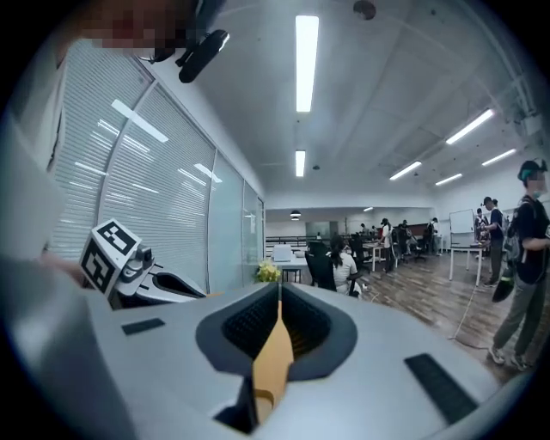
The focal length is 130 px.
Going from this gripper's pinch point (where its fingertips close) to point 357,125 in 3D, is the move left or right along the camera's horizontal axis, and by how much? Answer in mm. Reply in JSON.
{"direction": "right", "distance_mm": 1919}

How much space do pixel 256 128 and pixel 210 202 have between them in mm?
2284

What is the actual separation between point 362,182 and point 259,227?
13.532 ft

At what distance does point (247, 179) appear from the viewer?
2.942 meters

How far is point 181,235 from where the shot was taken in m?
1.059

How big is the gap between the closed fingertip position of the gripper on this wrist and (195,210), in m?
1.470

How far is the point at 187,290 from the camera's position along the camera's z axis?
0.560 feet

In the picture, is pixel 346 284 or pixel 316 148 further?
pixel 316 148

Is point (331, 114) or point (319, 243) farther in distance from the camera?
point (331, 114)

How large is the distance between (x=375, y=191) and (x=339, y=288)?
4.604 meters

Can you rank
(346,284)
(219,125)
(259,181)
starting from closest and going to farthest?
(346,284) < (219,125) < (259,181)

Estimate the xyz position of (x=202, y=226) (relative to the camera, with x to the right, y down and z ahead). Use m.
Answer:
(-0.880, 0.086, 1.369)

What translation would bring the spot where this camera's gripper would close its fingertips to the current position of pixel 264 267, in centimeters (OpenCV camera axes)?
(-7.9, 24.0, 64.2)

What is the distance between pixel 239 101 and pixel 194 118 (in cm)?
146.6

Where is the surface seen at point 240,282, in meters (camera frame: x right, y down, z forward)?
(-0.750, 1.237, 2.327)

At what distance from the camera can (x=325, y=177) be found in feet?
14.780

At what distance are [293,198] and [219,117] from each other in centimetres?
347.9

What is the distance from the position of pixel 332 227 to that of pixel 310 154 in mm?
3043

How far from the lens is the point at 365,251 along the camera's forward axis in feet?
12.166

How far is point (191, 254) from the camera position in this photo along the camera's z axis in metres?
1.167

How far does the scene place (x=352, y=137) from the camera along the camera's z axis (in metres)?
2.858

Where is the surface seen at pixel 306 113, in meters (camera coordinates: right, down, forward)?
(0.602, -2.284, 2.325)

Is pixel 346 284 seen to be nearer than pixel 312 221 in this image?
Yes

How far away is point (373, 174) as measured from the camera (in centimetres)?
425.6

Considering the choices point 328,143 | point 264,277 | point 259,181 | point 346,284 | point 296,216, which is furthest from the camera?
point 296,216

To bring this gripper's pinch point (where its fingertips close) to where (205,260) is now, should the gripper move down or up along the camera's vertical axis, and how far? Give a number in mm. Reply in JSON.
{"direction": "down", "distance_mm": 448}

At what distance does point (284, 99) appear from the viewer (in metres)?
1.972
